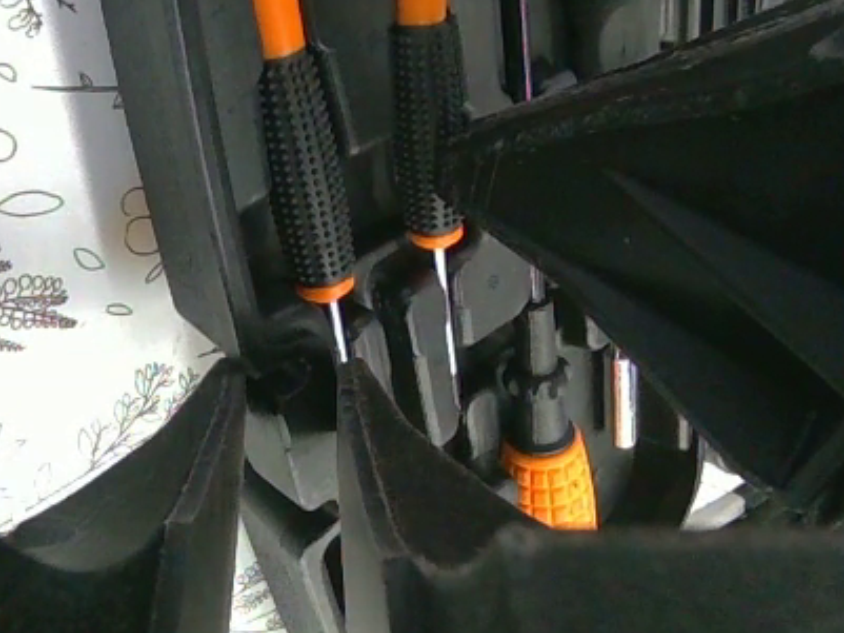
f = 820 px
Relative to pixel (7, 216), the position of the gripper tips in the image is lower.
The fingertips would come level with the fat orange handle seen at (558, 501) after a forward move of 9 mm.
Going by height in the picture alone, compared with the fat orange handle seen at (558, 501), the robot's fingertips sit higher.
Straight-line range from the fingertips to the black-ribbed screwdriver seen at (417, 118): 53 mm.
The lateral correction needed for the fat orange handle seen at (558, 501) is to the right.
